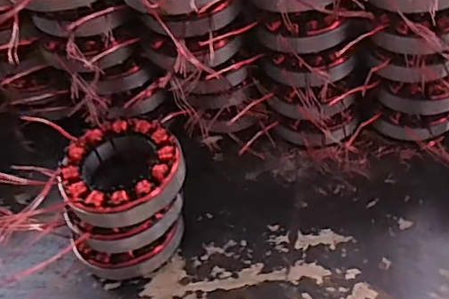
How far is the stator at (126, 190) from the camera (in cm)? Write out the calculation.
Edge pixels: (57, 174), (185, 174)
Physical size ~ 9.7 cm
Apparent size = 185 - 57 = 128 px
Focal length ~ 520 px
Depth = focal length * physical size / apparent size = 520 * 9.7 / 128 = 39.4 cm
